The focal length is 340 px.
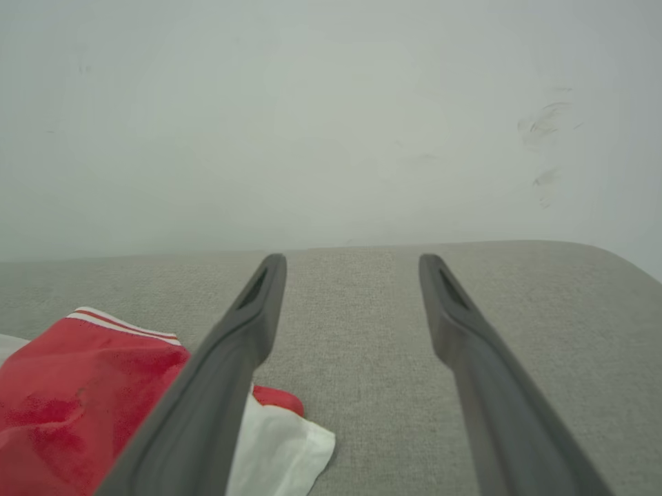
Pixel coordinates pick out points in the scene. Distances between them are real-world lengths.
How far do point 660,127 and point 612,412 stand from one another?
1.849ft

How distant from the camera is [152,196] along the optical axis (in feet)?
2.082

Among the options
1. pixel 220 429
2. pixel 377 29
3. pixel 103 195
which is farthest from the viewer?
pixel 103 195

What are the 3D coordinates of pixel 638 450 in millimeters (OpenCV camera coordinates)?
(182, 120, 181)

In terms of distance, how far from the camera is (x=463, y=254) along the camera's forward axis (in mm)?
397

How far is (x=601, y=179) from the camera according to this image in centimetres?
55.1

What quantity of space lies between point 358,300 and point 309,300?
49 millimetres

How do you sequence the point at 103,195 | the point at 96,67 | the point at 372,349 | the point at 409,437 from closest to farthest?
the point at 409,437 < the point at 372,349 < the point at 96,67 < the point at 103,195

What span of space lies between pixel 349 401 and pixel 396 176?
16.95 inches

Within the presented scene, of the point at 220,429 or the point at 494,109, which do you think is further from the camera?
the point at 494,109

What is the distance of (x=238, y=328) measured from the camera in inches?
3.29

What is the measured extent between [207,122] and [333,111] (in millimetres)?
209

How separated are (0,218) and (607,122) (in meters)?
1.139

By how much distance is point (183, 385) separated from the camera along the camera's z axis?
0.069 m

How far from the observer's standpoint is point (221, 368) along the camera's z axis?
7.4 centimetres

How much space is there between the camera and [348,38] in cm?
49.0

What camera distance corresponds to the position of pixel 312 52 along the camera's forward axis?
50.3cm

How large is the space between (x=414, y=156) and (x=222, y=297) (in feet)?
1.272

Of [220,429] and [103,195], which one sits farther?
[103,195]

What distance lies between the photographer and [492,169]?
55.9 centimetres

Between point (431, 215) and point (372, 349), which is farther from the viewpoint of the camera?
point (431, 215)

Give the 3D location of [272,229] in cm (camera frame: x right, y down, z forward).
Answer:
(-11.0, -3.7, 64.5)

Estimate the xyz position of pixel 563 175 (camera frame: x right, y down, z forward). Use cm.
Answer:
(40.2, -12.7, 55.4)
